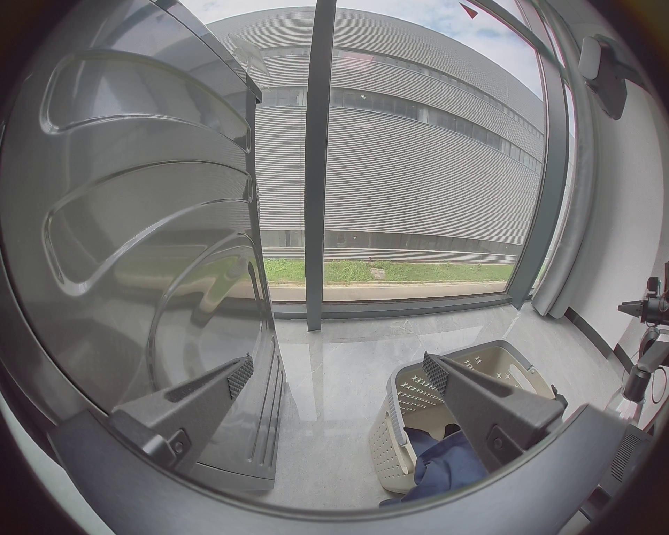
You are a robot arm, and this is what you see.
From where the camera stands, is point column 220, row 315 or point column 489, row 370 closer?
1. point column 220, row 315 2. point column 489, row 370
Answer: 1
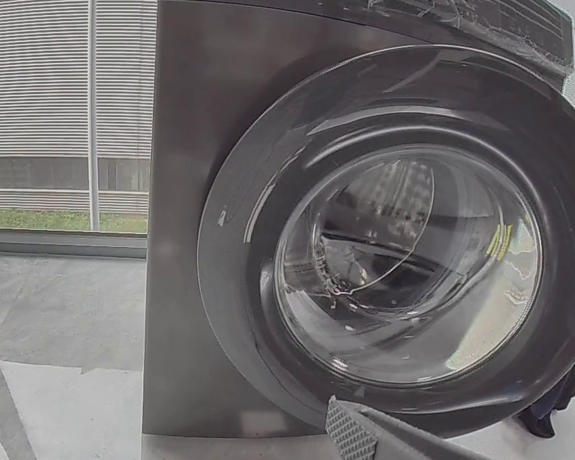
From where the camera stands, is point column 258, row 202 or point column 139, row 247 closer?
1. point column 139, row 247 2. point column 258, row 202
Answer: 2
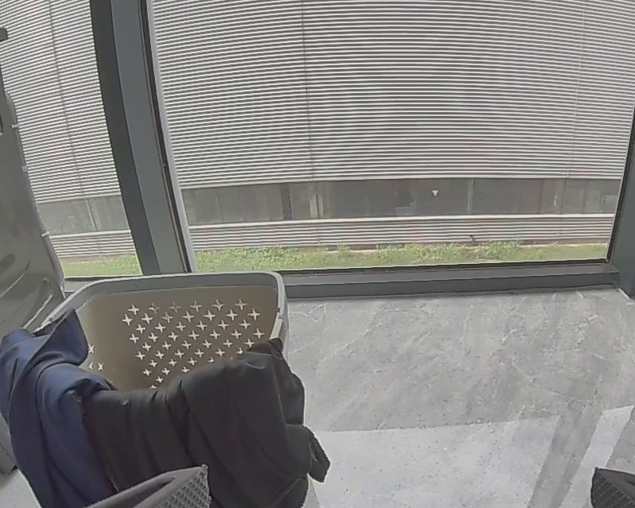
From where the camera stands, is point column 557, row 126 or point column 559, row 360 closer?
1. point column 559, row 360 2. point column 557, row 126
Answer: 1
